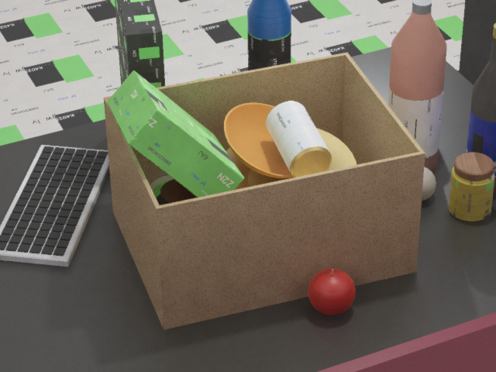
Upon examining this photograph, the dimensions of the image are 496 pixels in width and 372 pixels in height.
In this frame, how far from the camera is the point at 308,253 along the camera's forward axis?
2074mm

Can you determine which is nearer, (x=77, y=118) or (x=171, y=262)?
(x=171, y=262)

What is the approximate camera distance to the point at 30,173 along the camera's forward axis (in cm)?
236.3

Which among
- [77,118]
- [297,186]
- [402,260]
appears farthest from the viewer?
[77,118]

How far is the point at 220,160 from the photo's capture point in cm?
200.5

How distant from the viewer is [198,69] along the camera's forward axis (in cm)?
389.3

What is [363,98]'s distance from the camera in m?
2.22

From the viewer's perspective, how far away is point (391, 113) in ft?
6.96

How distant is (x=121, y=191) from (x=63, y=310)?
0.21 m

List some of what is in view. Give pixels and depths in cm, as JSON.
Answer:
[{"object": "keyboard", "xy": [53, 205], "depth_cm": 228.5}, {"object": "bottle", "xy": [419, 79], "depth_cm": 224.6}]

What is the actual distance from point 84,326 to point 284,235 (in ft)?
1.06

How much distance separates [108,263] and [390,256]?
434 millimetres

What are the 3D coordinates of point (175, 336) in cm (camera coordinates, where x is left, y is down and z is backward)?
(10.5, 21.8, -205.4)

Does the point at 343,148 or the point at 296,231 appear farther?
the point at 343,148

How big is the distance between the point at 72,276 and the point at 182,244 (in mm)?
258

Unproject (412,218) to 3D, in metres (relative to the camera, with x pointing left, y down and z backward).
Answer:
(-0.244, 0.048, -2.101)

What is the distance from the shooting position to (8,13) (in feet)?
13.64

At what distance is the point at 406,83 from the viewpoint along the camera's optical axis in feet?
7.41
